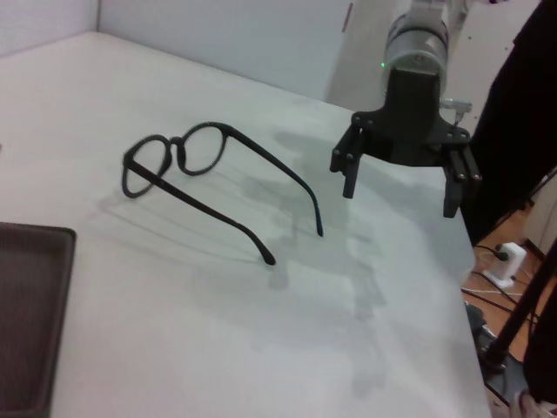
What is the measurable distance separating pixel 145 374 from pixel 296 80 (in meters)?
0.641

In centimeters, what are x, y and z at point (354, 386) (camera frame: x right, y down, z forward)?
(5.1, 11.0, 33.4)

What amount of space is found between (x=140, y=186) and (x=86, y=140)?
0.320ft

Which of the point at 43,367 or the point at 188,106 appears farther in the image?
the point at 188,106

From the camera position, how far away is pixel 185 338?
0.333 m

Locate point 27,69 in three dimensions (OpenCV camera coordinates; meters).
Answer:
(-0.300, -0.174, 0.654)

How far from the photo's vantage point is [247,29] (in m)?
0.833

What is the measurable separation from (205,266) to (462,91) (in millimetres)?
1528

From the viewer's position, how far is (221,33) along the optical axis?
844 millimetres

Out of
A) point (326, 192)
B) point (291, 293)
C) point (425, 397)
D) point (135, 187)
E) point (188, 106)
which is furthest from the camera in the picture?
point (188, 106)

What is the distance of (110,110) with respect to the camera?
61.4cm

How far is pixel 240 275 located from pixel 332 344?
8.7 centimetres

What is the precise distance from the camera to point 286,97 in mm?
834

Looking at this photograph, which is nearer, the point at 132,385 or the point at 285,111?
the point at 132,385

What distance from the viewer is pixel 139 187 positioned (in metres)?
0.479

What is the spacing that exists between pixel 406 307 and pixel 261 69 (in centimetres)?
54.8

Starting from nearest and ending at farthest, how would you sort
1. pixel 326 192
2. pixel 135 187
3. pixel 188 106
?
pixel 135 187 → pixel 326 192 → pixel 188 106

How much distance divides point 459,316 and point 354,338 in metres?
0.108

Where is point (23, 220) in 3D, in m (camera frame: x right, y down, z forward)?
(-0.185, 0.007, 0.396)

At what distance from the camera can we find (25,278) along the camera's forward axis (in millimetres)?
337

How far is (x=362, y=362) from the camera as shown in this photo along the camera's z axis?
1.161ft

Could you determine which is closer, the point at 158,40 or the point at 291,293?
the point at 291,293

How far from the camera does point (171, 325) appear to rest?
340 mm
